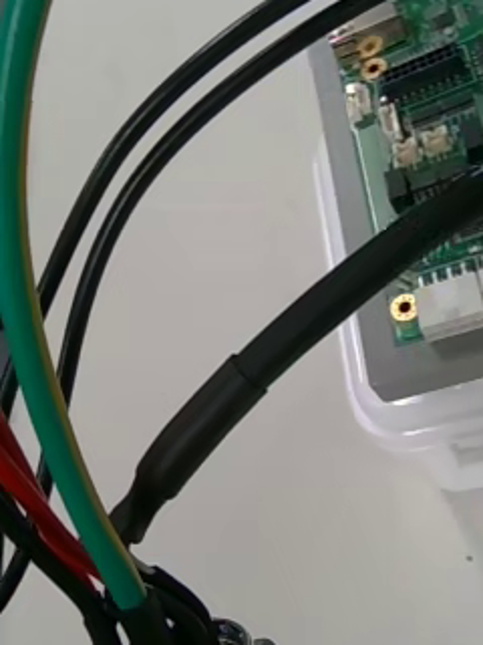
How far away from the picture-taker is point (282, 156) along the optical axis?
0.49 meters

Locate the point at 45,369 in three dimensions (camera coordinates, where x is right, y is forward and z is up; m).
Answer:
(-0.022, 0.089, -0.005)

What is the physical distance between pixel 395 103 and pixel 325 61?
1.66 inches

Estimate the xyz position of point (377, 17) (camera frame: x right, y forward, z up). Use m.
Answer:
(0.048, 0.283, 0.107)

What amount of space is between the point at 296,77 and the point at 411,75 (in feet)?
0.86

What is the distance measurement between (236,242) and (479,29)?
233 mm

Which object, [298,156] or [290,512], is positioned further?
[298,156]

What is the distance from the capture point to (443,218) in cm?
10.2

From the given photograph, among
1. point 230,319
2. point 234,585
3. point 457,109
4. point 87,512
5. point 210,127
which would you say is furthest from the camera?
point 210,127

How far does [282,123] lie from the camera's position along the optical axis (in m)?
0.50

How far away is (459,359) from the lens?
8.82 inches

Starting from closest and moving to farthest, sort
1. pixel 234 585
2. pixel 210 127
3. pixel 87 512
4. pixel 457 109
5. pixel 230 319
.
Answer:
pixel 87 512 < pixel 457 109 < pixel 234 585 < pixel 230 319 < pixel 210 127

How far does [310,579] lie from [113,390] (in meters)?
0.17

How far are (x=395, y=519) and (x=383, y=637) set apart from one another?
0.171 ft

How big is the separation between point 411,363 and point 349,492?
0.524 feet

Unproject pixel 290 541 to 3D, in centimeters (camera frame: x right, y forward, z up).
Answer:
(2.4, 37.6, -10.5)

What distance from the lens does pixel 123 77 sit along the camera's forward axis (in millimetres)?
595

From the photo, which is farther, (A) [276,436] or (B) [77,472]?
(A) [276,436]

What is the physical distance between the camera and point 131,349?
47.3cm

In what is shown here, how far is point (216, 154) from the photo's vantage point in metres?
0.52

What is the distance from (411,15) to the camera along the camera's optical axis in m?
0.28

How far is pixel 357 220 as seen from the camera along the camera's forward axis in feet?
0.85

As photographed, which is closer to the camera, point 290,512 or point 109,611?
point 109,611
